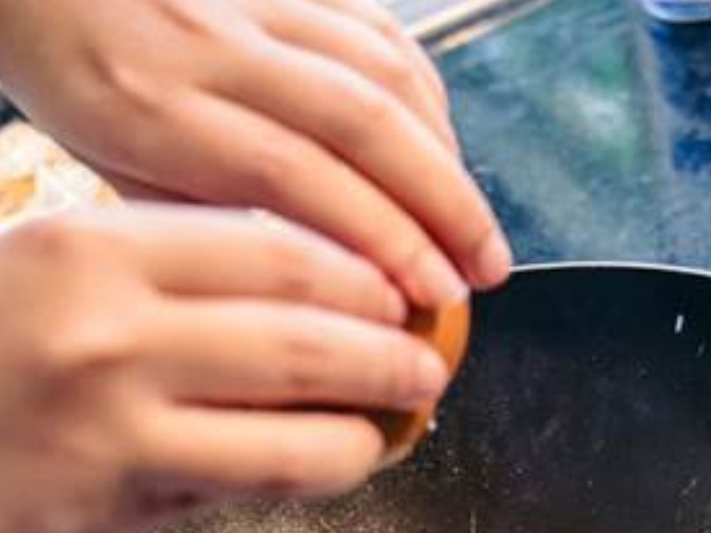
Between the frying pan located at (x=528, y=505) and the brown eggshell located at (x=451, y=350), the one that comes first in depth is the brown eggshell.
